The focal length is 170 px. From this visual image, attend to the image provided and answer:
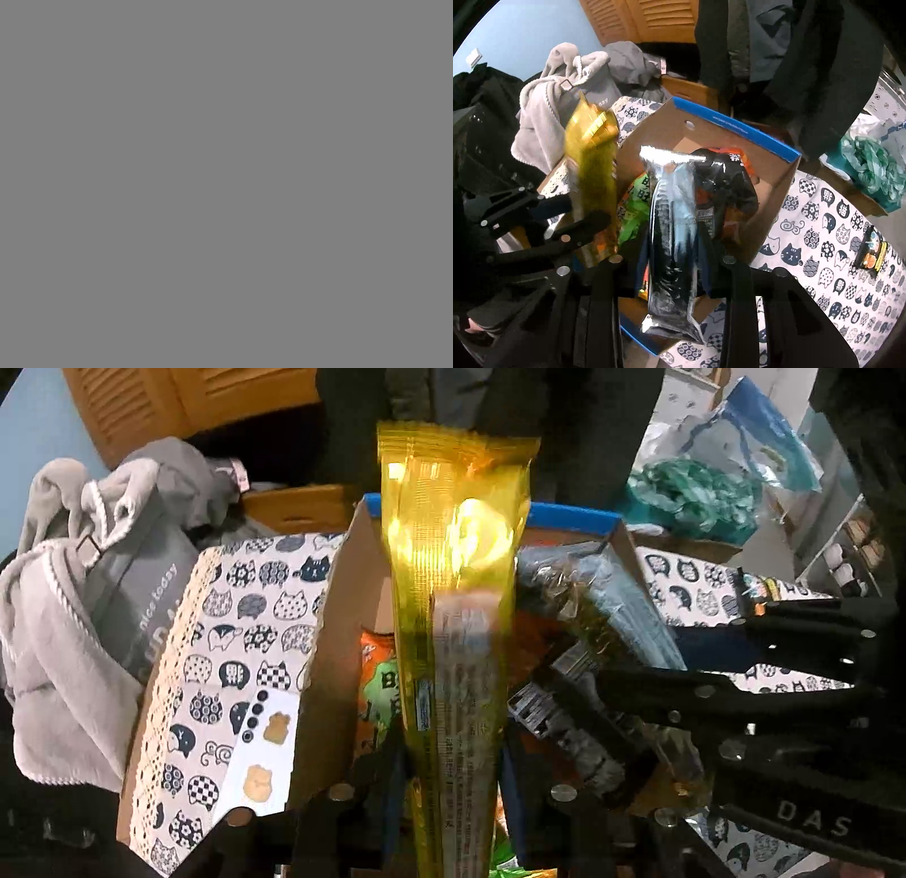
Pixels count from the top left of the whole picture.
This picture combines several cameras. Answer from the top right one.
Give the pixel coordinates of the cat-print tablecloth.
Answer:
[821, 255]

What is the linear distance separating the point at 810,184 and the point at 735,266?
29.0cm

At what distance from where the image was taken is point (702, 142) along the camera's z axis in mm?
319

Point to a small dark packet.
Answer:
(872, 249)

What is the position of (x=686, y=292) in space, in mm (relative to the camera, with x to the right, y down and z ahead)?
(9, 69, 95)

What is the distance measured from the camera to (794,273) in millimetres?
200

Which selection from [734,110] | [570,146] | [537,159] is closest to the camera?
[570,146]

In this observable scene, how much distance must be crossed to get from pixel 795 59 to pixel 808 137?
22.0 cm

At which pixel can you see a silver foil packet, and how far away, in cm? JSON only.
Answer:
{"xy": [672, 227], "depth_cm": 10.2}

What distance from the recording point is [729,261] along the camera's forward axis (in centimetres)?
7.5

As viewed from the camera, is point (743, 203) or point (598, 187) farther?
point (743, 203)

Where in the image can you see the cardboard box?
[773, 198]

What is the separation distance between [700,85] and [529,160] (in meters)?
0.709

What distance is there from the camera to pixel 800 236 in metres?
0.220

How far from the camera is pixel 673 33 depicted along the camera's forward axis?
489 mm

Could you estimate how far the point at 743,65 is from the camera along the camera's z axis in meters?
0.385

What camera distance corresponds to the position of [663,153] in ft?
0.376

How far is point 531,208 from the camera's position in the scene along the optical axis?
0.362ft

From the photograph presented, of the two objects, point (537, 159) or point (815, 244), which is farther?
point (537, 159)

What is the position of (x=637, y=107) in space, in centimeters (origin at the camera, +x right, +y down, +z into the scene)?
(-9.8, -20.8, 44.5)

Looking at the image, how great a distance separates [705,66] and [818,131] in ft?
1.281
